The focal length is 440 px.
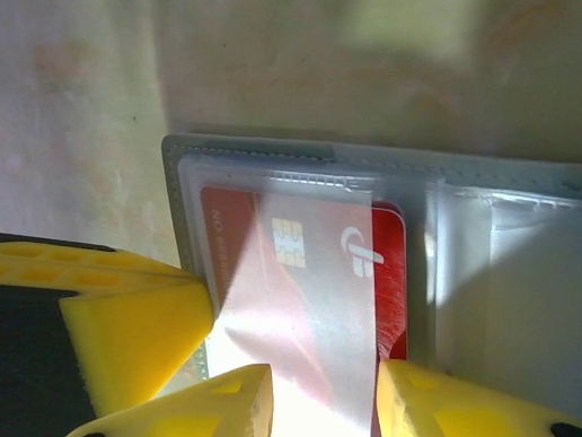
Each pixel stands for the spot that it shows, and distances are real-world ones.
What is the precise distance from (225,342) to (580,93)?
0.349ft

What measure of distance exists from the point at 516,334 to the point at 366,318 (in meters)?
0.029

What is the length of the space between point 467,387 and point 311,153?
5.5 cm

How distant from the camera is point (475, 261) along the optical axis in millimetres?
73

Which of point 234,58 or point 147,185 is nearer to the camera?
point 234,58

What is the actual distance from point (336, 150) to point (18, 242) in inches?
3.92

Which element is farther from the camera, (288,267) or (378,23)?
(288,267)

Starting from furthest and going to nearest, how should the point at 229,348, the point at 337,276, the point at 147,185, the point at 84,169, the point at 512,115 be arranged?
the point at 84,169 → the point at 147,185 → the point at 229,348 → the point at 337,276 → the point at 512,115

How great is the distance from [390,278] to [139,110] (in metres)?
0.098

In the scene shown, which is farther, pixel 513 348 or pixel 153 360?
pixel 153 360

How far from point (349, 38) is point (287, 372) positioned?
0.265 feet

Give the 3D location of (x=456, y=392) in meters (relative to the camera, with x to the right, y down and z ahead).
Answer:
(0.028, 0.030, 0.073)

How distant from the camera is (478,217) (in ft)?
0.229

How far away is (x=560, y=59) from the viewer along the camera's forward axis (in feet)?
0.196

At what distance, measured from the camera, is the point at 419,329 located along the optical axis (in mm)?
84

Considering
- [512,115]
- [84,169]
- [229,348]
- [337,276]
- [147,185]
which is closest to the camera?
[512,115]

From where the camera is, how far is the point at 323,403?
0.108 meters

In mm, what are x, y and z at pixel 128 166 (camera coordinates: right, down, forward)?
(-56, -18, 154)

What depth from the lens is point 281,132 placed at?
101 millimetres

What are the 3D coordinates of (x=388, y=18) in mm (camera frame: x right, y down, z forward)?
(17, -35, 75)

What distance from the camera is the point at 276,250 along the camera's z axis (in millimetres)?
101

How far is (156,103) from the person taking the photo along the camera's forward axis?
0.432 ft

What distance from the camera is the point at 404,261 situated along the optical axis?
8.1cm
